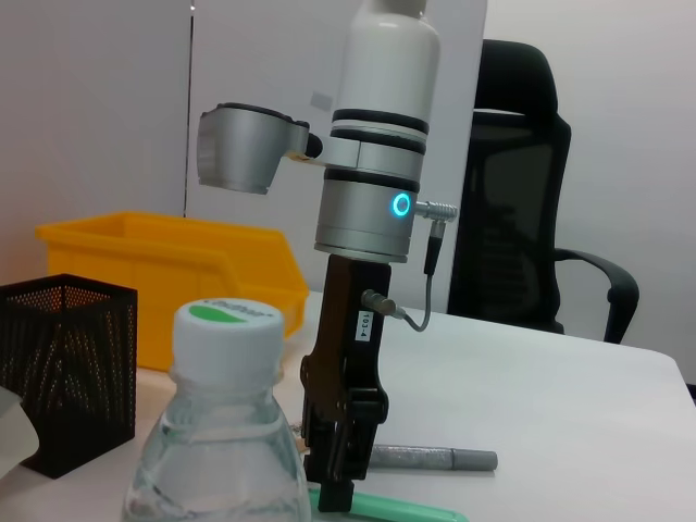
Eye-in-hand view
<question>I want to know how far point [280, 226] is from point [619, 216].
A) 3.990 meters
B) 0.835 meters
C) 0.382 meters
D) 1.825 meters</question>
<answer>D) 1.825 meters</answer>
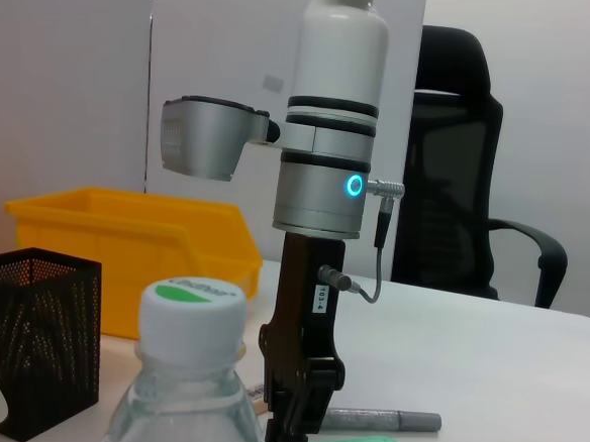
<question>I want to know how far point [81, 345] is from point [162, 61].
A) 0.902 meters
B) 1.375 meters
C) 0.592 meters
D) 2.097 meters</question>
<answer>C) 0.592 meters</answer>
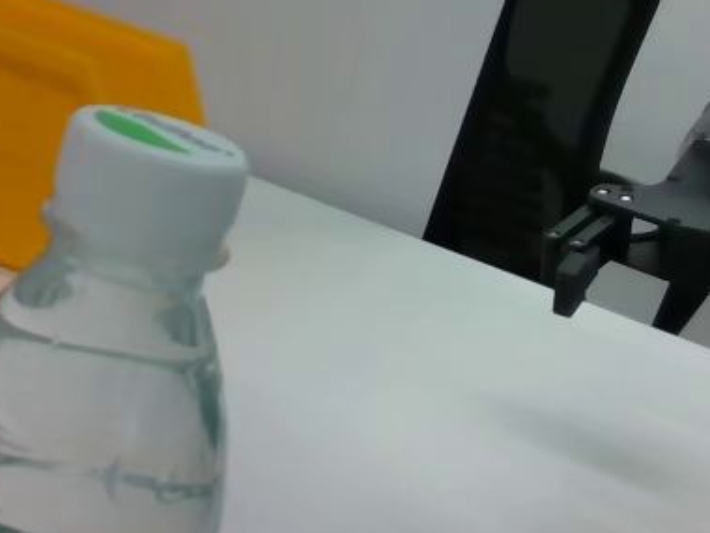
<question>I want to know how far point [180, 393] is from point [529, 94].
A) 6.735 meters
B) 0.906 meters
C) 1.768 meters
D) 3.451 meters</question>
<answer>C) 1.768 meters</answer>
